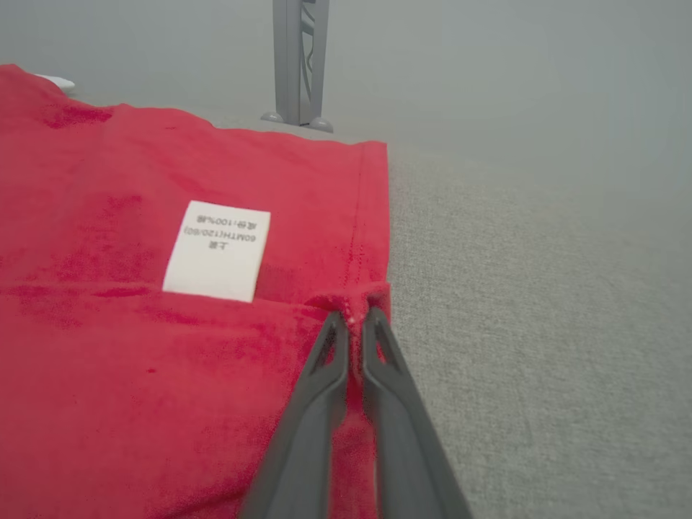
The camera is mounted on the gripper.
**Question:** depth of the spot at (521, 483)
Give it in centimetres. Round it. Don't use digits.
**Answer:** Ten centimetres

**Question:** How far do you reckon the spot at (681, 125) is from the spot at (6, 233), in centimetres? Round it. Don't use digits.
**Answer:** Seventy-two centimetres

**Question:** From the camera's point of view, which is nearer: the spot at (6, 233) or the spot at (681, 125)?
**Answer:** The spot at (6, 233)

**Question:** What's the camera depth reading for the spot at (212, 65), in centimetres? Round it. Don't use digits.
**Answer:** Fifty-five centimetres

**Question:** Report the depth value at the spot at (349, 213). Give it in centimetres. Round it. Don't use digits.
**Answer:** Eighteen centimetres

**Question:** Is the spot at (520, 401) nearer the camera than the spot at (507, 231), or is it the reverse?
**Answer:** The spot at (520, 401)

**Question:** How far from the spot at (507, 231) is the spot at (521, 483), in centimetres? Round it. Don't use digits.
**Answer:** Thirteen centimetres

